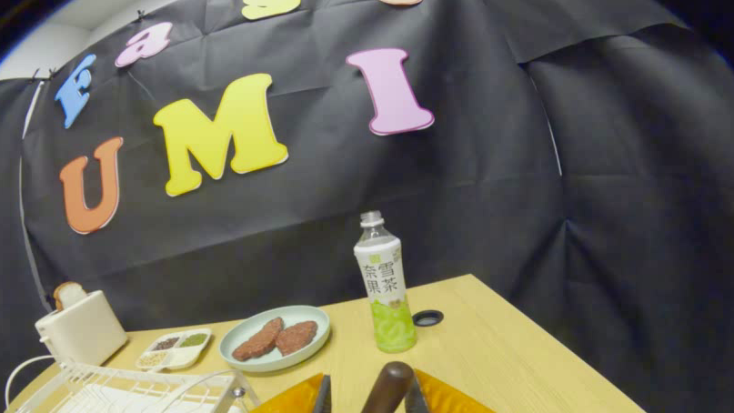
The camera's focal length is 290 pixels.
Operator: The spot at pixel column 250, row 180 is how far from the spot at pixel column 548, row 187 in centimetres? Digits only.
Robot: 82.2
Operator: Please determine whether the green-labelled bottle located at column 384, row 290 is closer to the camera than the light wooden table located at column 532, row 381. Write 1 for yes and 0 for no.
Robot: 0
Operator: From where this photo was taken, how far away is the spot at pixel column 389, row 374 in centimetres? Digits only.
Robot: 8.6
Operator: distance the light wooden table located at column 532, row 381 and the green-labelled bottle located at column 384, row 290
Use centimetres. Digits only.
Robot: 23.0
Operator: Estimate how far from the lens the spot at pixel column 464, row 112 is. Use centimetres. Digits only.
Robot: 75.8
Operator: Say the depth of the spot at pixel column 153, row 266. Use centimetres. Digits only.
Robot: 64.2
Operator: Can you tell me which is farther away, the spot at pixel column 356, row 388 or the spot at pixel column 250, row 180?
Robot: spot at pixel column 250, row 180
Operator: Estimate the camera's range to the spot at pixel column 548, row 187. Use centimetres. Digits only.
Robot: 74.7
